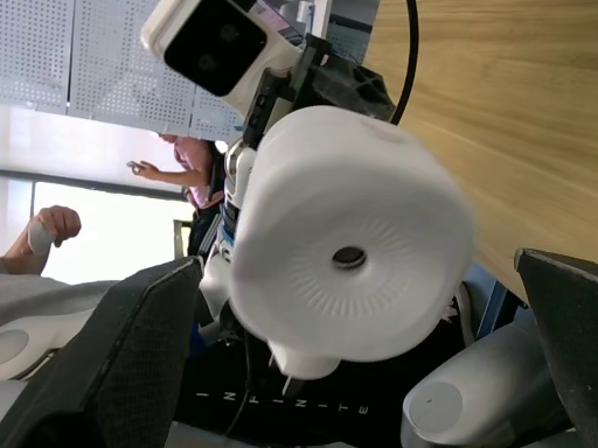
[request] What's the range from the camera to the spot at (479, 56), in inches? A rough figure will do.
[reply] It's about 17 in away.
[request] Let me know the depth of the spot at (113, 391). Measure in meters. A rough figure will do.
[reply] It's about 0.06 m away.
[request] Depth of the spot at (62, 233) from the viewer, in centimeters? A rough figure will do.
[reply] 94 cm.
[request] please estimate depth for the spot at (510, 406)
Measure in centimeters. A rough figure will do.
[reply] Looks like 43 cm.
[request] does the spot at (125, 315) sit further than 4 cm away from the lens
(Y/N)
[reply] Y
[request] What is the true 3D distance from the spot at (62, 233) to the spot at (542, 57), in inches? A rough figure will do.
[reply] Best guess: 36 in.
